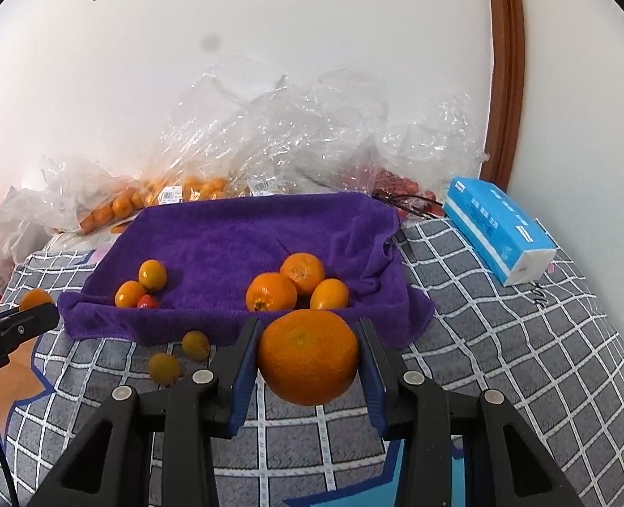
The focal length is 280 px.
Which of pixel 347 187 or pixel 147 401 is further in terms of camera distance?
pixel 347 187

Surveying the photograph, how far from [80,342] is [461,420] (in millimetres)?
328

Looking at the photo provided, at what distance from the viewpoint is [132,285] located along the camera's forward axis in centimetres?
23.5

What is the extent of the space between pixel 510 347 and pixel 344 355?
20.2 centimetres

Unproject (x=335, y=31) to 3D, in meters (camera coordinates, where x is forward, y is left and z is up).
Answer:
(0.362, -0.041, 0.385)

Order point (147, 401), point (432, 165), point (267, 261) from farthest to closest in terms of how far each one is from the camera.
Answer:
point (432, 165) > point (267, 261) > point (147, 401)

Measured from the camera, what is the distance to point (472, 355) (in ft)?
0.620

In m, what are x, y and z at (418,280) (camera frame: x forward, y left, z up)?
(0.279, -0.114, -0.029)

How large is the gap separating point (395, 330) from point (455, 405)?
14.3 cm

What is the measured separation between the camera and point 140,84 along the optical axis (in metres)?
0.370

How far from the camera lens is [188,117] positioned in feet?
1.211

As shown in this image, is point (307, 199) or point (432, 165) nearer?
point (307, 199)

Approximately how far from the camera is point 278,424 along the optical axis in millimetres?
167

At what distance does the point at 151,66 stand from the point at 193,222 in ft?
1.066

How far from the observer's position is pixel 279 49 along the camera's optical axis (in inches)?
14.84

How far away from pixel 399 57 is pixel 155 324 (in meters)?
0.548

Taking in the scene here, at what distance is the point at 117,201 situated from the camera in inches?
16.01

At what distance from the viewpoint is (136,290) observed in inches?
9.23

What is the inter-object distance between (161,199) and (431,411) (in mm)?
469

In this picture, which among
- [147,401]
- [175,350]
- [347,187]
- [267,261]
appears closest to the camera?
[147,401]

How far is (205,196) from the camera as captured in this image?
0.398 metres

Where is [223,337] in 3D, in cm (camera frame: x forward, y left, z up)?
(21.3, 7.3, -6.9)

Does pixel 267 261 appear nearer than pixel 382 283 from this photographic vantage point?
No
